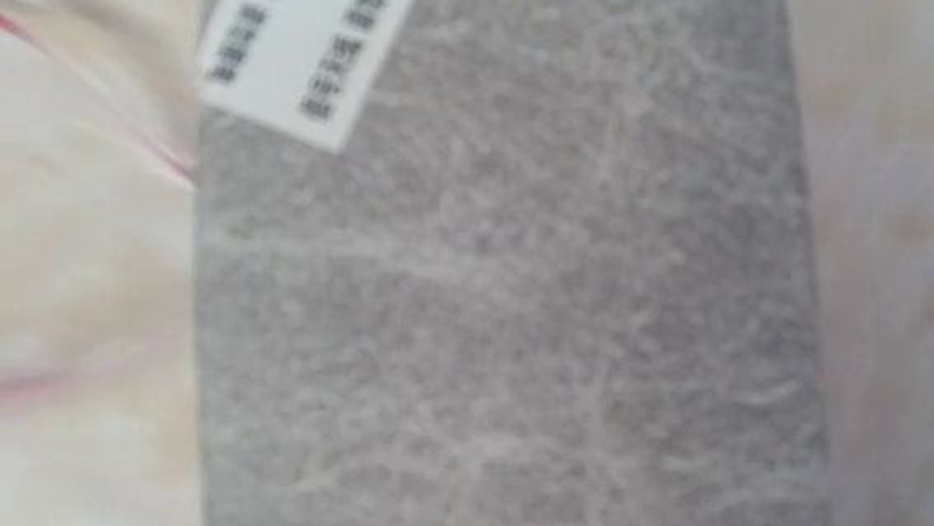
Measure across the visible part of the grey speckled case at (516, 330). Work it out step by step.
True span: about 5.9 cm
Opposite edges: (199, 341), (813, 321)
Span in pixels = sqrt((813 - 199)^2 + (341 - 321)^2) = 614 px
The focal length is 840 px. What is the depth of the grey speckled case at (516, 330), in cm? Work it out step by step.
Depth = focal length * true span / span in pixels = 840 * 5.9 / 614 = 8.1 cm
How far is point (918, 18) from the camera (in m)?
0.23
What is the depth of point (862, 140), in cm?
21.9
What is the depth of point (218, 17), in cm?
8.1
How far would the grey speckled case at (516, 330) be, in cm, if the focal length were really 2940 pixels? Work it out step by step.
Depth = focal length * true span / span in pixels = 2940 * 5.9 / 614 = 28.3 cm
